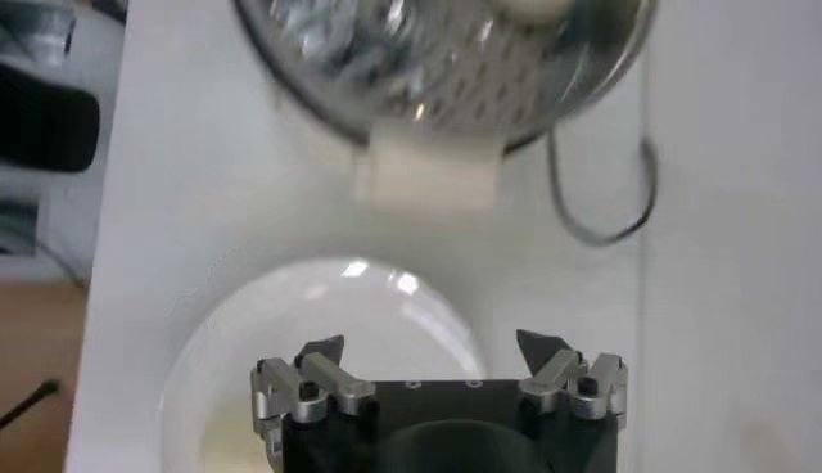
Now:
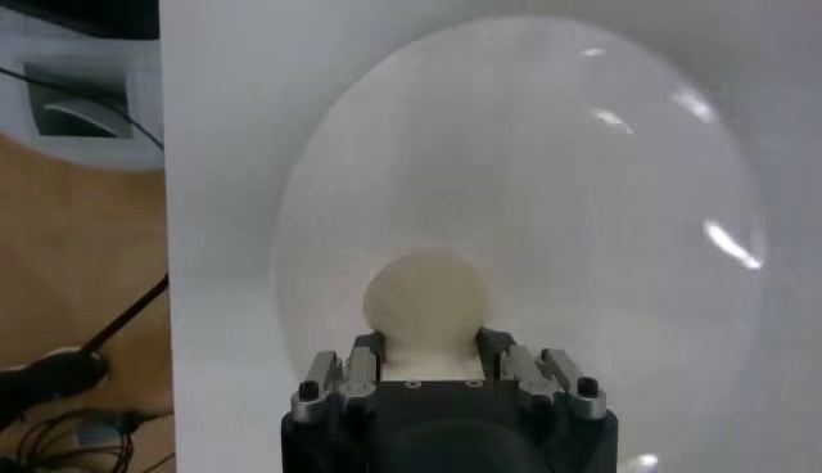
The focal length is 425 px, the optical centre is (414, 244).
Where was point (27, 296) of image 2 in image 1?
out of view
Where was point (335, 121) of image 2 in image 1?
[213, 313]
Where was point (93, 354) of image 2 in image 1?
out of view
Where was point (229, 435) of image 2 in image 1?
out of view
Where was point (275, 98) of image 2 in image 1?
[173, 292]
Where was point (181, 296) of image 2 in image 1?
[79, 435]
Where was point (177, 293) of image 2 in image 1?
[76, 433]
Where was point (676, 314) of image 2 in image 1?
hidden
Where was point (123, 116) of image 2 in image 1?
[30, 234]
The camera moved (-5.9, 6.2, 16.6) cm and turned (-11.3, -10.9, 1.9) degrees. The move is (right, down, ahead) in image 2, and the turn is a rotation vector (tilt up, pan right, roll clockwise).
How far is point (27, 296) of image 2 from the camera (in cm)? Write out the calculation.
Same point in image 1: out of view, so can't triangulate
Depth by eye ≈ 98.2 cm
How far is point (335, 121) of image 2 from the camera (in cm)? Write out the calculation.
Same point in image 1: (213, 313)
Lens distortion: small
Without the rotation = (213, 313) rotated by (11.3, 10.9, -1.9) degrees = (308, 231)
Parallax in y = 231 - 121 = 110 px
Pixels from centre = 231 - 244 = -13 px
Depth = (focal length · move down - pixels from centre · move ahead) / parallax = (425 · 6.2 - (-13) · 16.6) / 110 = (2635 - (-215.8)) / 110 = 2850.8 / 110 = 25.9 cm
